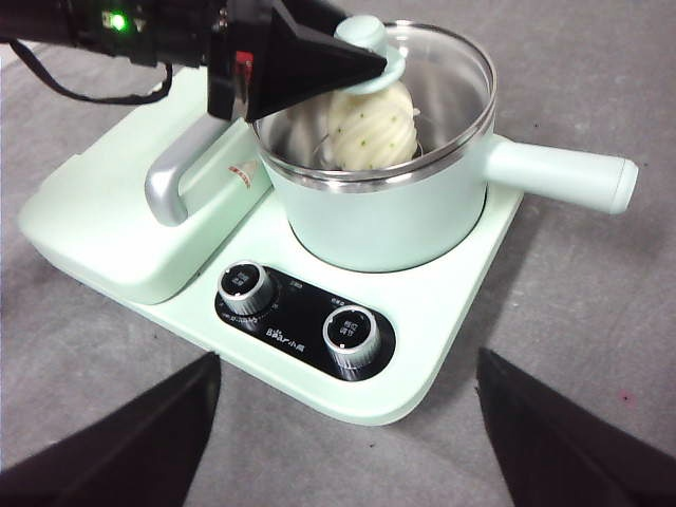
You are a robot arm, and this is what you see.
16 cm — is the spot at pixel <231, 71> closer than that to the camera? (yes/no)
no
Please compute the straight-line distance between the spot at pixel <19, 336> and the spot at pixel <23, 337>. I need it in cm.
around 0.5 cm
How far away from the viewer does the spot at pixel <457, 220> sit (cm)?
around 31.3 cm
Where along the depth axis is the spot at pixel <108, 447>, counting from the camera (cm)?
around 7.8 cm
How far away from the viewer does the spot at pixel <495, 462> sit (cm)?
around 29.5 cm
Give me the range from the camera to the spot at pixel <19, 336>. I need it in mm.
around 422 mm
